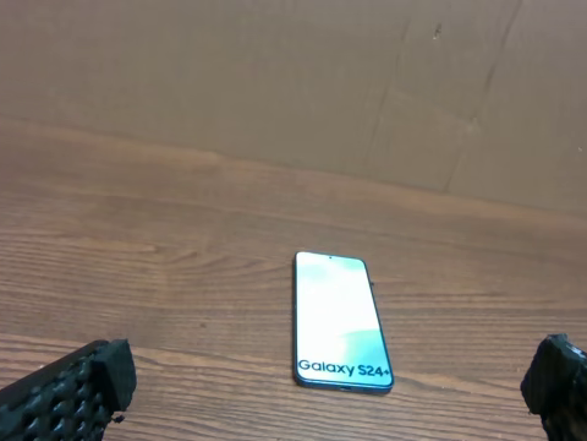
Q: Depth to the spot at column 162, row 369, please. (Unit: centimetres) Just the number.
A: 27.6
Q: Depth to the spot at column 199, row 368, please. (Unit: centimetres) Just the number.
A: 28.2
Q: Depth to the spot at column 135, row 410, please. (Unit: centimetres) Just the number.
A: 24.8
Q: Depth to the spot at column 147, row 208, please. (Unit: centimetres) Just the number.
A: 44.1
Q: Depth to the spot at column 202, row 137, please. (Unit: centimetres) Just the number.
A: 59.7
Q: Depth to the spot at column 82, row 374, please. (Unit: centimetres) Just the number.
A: 8.1
